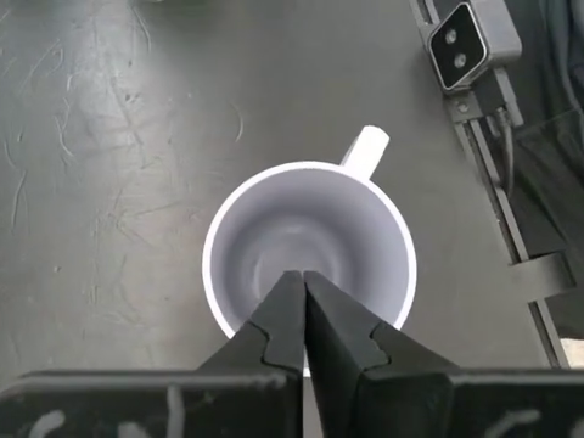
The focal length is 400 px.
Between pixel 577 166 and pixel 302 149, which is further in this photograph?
pixel 577 166

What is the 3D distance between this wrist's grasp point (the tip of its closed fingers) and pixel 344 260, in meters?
0.109

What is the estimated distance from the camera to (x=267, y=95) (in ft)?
0.895

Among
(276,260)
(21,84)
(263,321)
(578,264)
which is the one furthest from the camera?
(578,264)

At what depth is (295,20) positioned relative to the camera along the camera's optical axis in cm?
28.7

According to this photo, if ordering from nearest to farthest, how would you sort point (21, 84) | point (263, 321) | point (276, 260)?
point (263, 321) → point (276, 260) → point (21, 84)

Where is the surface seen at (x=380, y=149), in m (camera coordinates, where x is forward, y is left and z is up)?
(0.188, -0.041, 0.033)

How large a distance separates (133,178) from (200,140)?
0.050 metres

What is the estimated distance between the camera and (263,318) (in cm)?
7.6

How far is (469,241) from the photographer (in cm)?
27.1

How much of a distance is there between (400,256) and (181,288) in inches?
5.42

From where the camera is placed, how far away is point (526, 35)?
57.1 centimetres

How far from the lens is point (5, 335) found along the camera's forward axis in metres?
0.222

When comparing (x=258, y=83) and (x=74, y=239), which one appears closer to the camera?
(x=74, y=239)

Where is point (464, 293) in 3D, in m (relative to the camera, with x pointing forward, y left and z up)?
(0.263, -0.112, -0.049)

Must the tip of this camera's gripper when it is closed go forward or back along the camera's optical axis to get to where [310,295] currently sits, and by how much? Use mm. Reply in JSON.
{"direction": "back", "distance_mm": 20}

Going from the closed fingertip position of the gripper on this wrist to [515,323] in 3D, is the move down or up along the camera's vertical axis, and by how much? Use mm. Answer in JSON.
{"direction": "down", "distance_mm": 48}

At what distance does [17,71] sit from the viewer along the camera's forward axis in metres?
0.252

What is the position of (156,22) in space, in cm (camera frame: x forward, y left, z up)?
(27.2, 9.6, 13.9)

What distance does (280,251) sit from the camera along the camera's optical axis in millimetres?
228

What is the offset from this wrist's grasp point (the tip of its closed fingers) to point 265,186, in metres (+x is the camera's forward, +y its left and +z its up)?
(0.064, 0.015, 0.034)

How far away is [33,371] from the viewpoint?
0.220 metres

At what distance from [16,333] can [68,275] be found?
0.147 feet

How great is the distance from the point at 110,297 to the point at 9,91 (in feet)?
0.505

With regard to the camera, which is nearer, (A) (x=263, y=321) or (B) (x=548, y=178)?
(A) (x=263, y=321)

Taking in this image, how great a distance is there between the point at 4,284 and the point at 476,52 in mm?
326

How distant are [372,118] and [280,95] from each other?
0.218 feet
